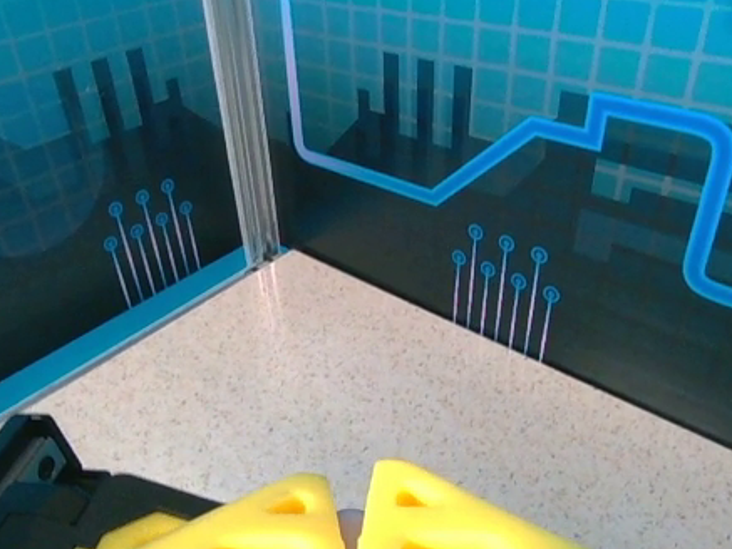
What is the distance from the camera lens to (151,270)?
83.6 centimetres

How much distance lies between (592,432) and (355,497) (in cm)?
60.0

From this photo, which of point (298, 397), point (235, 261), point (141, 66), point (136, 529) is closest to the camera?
point (136, 529)

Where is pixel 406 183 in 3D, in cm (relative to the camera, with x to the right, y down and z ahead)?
(4.4, -10.2, 73.1)

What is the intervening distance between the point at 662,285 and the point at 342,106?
38.5 cm

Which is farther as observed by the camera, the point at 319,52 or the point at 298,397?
the point at 319,52

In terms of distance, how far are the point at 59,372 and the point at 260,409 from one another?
0.829ft

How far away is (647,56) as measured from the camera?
0.505 metres

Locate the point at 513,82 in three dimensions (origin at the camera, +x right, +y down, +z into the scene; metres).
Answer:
(0.132, -0.172, 0.589)

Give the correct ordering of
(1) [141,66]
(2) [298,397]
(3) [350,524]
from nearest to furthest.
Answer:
(3) [350,524], (2) [298,397], (1) [141,66]

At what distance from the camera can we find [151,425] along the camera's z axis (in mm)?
651

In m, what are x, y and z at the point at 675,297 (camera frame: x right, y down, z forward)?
(0.270, 0.020, 0.579)

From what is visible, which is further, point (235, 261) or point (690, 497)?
point (235, 261)

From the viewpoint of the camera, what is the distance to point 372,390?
2.238 feet

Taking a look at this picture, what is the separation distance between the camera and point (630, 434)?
624 mm

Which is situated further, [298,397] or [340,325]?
[340,325]

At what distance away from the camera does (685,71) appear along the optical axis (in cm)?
49.3

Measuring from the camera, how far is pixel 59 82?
2.169 ft

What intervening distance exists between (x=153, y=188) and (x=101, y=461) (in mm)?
335

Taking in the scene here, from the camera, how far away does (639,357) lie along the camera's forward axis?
0.631 metres

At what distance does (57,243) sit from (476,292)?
47.1 centimetres

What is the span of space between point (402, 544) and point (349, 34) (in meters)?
0.681

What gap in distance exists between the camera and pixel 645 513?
55.4 cm
